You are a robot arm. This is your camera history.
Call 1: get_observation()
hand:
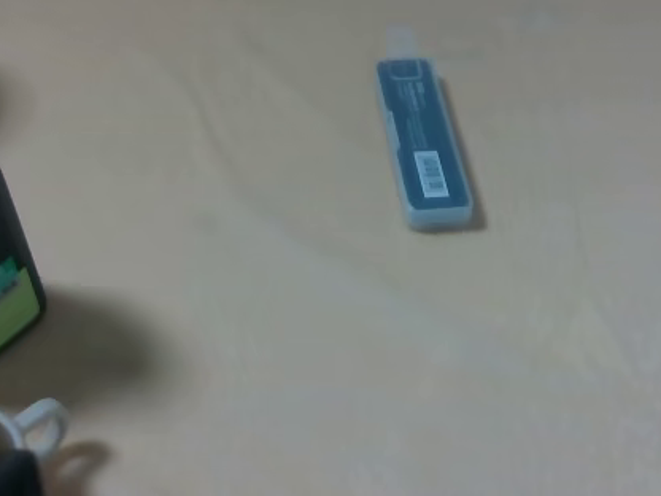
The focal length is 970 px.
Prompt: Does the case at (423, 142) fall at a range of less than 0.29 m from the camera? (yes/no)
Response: no

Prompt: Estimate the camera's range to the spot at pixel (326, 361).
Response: ~0.445 m

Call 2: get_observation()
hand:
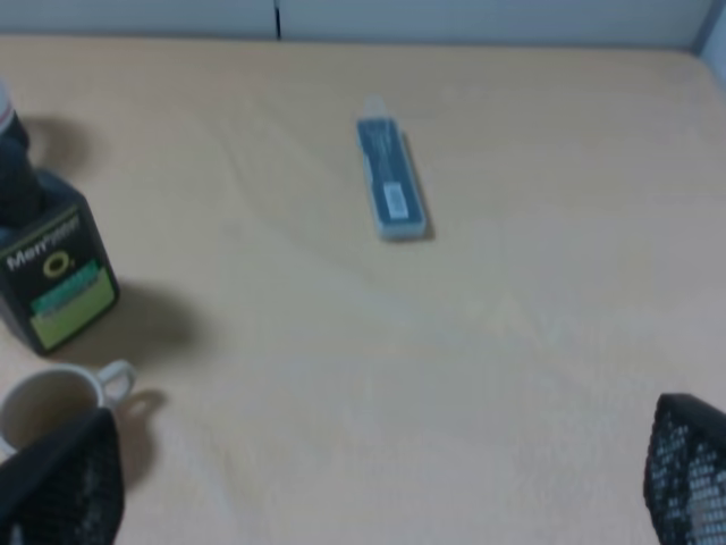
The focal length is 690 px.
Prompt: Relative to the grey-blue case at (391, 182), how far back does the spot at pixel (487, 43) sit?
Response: ~0.161 m

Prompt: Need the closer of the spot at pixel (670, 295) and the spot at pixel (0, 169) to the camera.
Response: the spot at pixel (0, 169)

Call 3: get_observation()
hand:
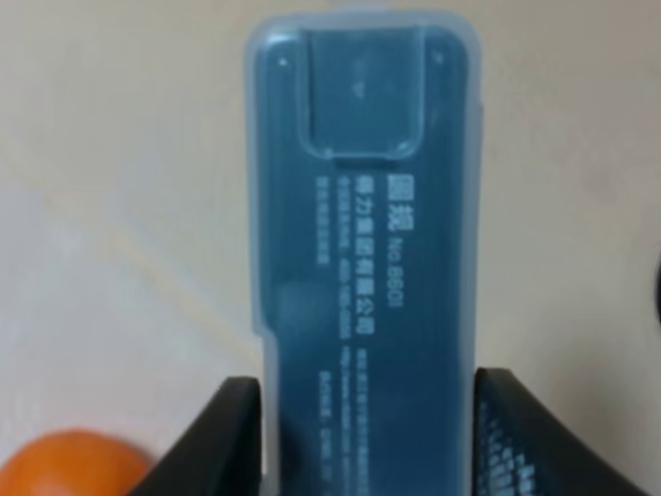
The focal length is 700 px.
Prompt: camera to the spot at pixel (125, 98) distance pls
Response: ~0.328 m

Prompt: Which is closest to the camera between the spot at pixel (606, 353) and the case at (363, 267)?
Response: the case at (363, 267)

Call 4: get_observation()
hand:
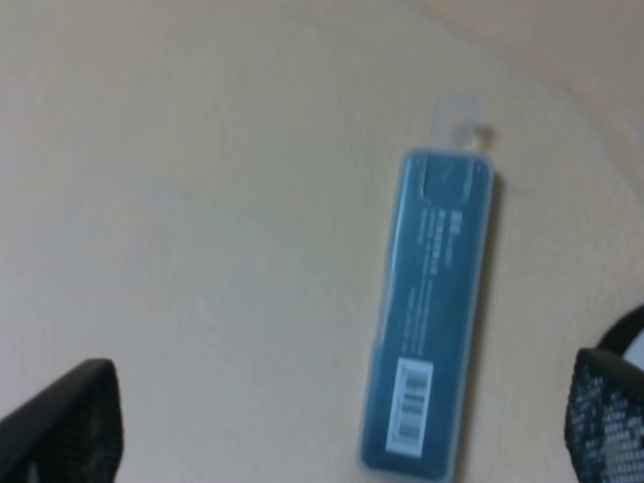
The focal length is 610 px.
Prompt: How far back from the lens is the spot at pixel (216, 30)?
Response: ~0.252 m

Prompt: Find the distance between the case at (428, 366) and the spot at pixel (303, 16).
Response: ~0.145 m

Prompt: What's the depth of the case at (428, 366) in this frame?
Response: ~0.210 m

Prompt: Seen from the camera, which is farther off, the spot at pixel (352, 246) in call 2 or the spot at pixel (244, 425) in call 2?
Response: the spot at pixel (352, 246) in call 2

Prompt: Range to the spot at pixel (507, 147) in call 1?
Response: ~0.540 m

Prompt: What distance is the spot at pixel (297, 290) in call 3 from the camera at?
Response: ~0.103 m

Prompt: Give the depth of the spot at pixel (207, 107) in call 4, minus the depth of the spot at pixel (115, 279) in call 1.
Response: -0.227 m

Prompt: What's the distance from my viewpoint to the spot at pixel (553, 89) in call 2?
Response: ~0.625 m

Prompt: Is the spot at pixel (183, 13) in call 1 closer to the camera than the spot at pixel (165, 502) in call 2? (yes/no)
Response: no

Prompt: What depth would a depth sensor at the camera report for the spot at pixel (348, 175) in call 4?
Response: ~0.237 m

